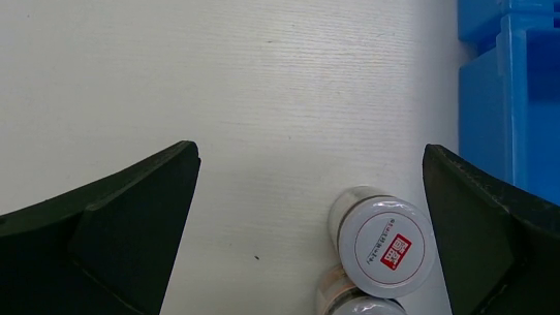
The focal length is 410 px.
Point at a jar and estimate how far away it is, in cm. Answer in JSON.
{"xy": [382, 237], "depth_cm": 25.2}
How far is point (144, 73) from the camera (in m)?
0.348
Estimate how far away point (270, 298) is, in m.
0.334
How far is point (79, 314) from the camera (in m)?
0.081
